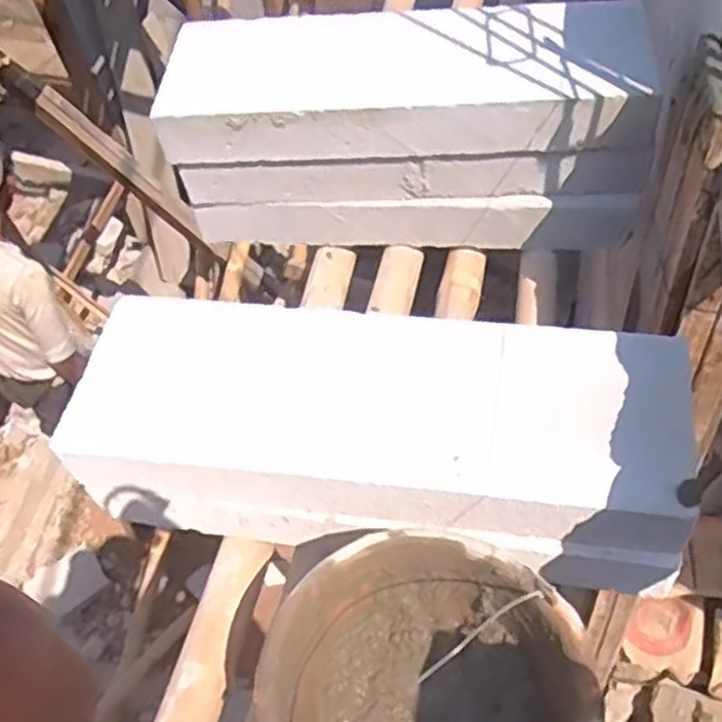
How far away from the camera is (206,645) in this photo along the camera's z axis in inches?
30.14

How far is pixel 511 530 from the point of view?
0.709 metres

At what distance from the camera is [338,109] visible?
90.9 cm

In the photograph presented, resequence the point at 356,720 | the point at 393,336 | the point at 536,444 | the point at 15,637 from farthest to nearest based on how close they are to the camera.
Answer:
1. the point at 393,336
2. the point at 536,444
3. the point at 356,720
4. the point at 15,637

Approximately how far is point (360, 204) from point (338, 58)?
0.174 m

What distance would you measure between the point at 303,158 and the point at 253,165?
0.065m

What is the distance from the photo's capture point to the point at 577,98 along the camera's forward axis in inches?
34.09

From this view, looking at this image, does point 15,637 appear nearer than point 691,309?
Yes

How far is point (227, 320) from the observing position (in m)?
0.815

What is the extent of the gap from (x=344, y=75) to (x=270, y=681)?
2.238 ft

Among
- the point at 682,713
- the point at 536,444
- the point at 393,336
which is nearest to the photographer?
the point at 536,444

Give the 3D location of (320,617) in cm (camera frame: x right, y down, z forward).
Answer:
(-3.4, 21.4, 63.9)

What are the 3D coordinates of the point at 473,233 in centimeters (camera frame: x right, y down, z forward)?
(14.8, -16.8, 103.0)

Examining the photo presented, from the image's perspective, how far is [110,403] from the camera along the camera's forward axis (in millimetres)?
784

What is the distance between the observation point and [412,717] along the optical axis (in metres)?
0.633

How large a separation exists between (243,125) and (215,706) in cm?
64.1

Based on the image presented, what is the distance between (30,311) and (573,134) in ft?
5.633

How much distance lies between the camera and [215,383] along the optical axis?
2.529 ft

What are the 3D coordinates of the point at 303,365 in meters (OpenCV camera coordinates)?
(-0.057, 0.005, 0.777)

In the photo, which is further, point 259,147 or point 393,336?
point 259,147

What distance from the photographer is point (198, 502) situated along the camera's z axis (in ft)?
2.609

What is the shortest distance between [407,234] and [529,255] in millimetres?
165
